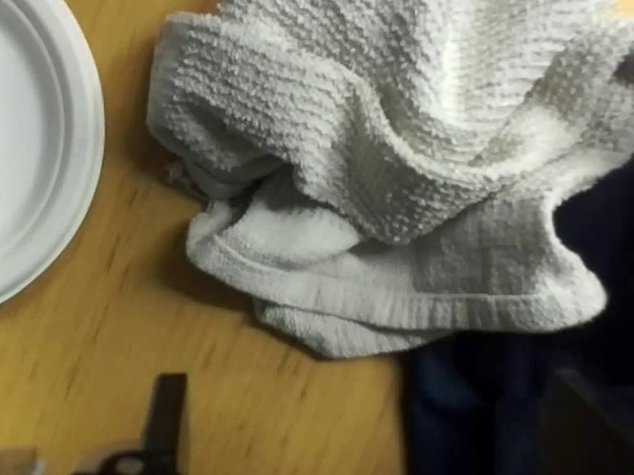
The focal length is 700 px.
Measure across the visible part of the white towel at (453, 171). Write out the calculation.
Actual span ≈ 16.2 cm
Edge pixels: (188, 171), (607, 171)
Span in pixels = 607 - 188 = 419 px
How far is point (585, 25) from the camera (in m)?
0.232
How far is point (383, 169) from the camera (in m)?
0.247
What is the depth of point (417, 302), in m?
0.292
